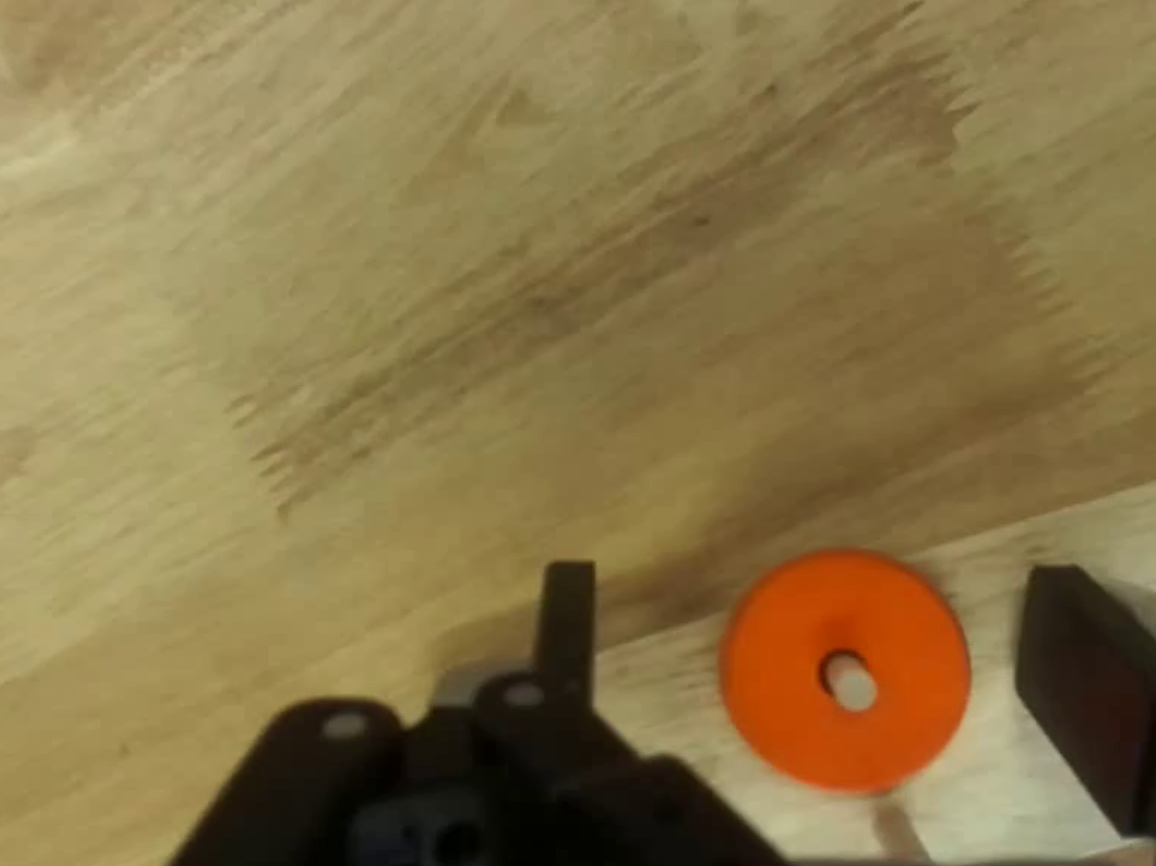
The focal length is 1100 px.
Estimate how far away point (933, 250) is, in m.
0.183
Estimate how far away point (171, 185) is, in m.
0.192
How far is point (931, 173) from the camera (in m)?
0.183
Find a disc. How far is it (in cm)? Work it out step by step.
Position in the image: (912, 668)
Endpoints: (758, 583), (933, 758)
Span in the image = √((933 − 758)² + (758 − 583)²) = 247 px
Physical span ≈ 4.0 cm
Distance = focal length × physical span / span in the image = 1100 × 4.0 / 247 = 17.8 cm
